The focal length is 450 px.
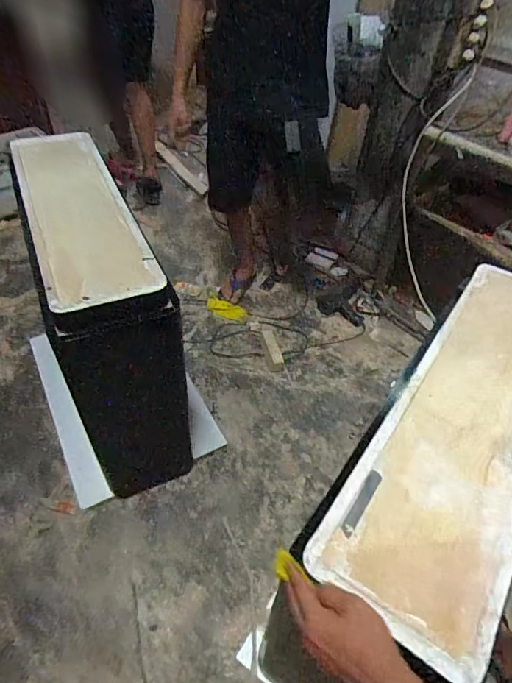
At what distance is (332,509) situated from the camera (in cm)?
57.6

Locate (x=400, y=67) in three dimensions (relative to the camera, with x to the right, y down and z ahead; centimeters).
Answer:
(46.6, -88.4, 144.6)

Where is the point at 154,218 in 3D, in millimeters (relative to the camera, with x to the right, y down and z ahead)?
(-487, -589, 2142)

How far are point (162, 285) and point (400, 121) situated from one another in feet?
3.913

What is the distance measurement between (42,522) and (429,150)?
1.519 meters

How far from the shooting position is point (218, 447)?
1349mm

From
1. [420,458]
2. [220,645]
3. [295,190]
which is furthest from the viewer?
[295,190]

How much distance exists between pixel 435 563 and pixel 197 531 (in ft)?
2.616

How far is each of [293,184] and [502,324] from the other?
1308 mm

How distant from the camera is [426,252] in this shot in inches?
63.29

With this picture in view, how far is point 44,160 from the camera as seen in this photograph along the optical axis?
2.863 feet

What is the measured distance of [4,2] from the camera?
6.339ft

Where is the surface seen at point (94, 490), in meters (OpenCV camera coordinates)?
(-0.443, 0.409, 1.231)

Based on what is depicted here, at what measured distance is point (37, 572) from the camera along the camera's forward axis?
1.101 metres

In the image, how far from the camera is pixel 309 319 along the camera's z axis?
5.774ft

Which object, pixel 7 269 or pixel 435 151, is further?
pixel 7 269

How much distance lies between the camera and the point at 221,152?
1824 millimetres

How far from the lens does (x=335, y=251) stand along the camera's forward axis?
2016 mm

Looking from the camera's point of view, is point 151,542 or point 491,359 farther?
point 151,542

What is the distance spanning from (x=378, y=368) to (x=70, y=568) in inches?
44.72

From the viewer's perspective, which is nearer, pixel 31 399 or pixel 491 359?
pixel 491 359

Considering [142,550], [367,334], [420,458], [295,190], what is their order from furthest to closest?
[295,190] > [367,334] > [142,550] > [420,458]

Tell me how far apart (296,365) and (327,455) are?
1.164ft
